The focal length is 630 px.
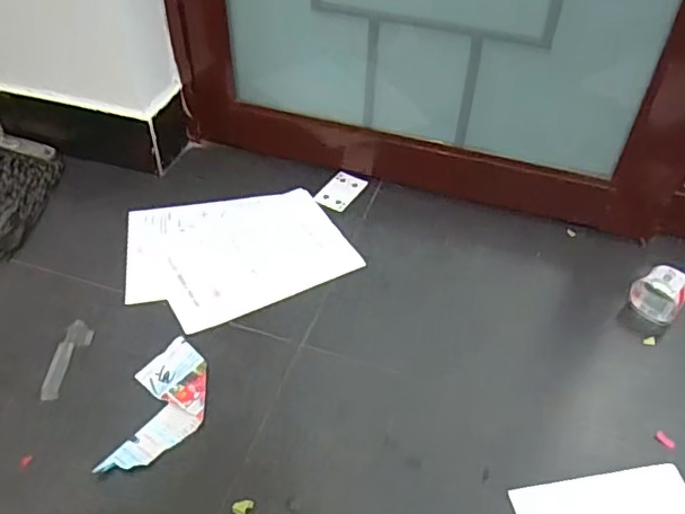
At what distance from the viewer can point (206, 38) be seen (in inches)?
41.51

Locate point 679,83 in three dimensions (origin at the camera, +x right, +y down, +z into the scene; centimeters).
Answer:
(44.2, -22.7, 82.4)

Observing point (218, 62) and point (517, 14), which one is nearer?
point (517, 14)

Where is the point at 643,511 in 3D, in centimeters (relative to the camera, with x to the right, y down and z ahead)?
(33.8, 28.5, 70.5)

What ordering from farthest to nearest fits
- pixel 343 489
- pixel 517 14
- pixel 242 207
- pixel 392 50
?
pixel 242 207 > pixel 392 50 > pixel 517 14 > pixel 343 489

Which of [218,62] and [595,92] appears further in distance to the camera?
[218,62]

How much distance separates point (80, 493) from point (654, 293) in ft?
2.556

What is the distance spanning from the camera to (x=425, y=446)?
0.746 meters

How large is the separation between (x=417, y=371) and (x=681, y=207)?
485 mm

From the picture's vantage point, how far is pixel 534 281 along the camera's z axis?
942 mm

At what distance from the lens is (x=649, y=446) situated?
2.460ft

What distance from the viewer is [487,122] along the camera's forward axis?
955mm

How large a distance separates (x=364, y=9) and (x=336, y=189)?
11.82 inches

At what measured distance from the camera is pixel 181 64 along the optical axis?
105.1 cm

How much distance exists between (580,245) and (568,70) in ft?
0.906

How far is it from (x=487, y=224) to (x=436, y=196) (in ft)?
0.344

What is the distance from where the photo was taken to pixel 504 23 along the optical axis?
2.788ft

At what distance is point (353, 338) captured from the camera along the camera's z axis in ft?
2.793

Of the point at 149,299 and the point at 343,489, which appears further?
the point at 149,299

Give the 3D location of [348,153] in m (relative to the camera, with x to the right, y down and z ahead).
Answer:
(0.011, -0.184, 1.122)

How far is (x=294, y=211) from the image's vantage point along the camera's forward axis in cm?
102.5

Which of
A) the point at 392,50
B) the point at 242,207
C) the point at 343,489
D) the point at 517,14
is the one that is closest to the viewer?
the point at 343,489

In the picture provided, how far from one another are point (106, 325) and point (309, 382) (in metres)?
0.294
